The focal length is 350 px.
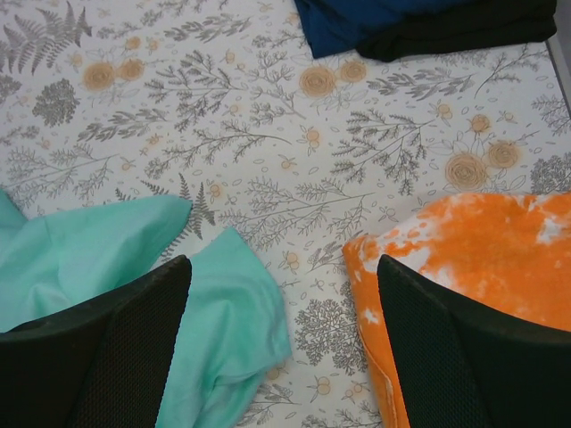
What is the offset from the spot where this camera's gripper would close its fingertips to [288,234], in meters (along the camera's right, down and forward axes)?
(0.004, -0.003, 0.198)

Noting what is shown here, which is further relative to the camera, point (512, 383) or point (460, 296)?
point (460, 296)

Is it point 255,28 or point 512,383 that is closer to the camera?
point 512,383

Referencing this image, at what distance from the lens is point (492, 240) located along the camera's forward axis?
26.6 centimetres

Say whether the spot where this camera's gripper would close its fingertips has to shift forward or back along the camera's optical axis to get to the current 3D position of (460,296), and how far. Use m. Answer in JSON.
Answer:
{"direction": "back", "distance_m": 0.051}

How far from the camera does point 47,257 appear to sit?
35.4 cm

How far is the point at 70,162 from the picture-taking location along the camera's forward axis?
1.287 feet

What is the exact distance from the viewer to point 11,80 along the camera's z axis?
0.428 meters

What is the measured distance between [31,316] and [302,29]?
0.413 meters

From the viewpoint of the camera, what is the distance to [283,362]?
31.8 centimetres

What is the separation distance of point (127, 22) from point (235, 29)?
0.142 metres

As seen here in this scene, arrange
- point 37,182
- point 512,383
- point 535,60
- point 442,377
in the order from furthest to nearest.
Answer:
point 37,182 > point 535,60 > point 442,377 > point 512,383

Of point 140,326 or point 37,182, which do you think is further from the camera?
point 37,182

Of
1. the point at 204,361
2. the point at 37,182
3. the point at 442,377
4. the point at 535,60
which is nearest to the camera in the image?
the point at 442,377

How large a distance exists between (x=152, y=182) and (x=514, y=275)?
0.348 metres

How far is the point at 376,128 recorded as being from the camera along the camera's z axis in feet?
1.194

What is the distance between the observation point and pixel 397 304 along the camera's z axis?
123mm

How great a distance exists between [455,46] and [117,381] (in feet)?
1.395

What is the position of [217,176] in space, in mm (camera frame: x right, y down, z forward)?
(-72, -44, 370)

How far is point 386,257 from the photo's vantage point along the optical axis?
0.144 m

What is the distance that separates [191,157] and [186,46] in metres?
0.144

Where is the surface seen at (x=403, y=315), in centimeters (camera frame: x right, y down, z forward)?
(3.9, 3.3, 11.7)

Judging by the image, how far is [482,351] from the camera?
0.070 metres

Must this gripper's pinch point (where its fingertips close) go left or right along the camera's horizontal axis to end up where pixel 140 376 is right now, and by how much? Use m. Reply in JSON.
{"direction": "left", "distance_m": 0.040}

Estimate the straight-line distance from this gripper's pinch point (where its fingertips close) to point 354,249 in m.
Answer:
0.160

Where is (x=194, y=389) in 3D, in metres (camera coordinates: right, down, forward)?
(-0.074, 0.140, 0.284)

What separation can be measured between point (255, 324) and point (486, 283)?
19.0 centimetres
